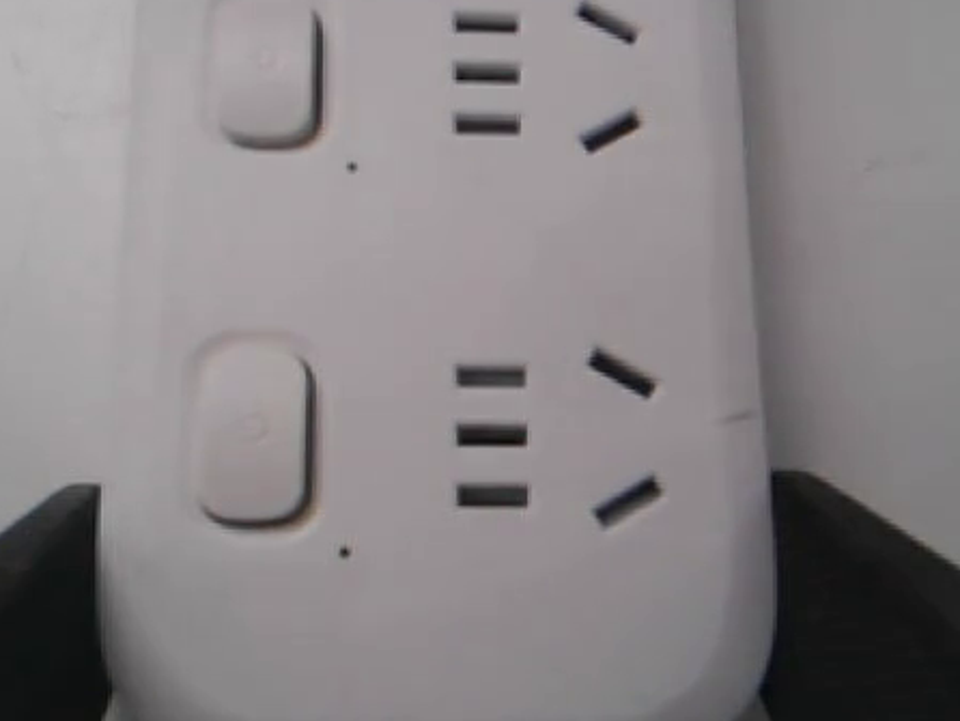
[INFO] gap fingertips the strip at (x=429, y=278): 38 mm
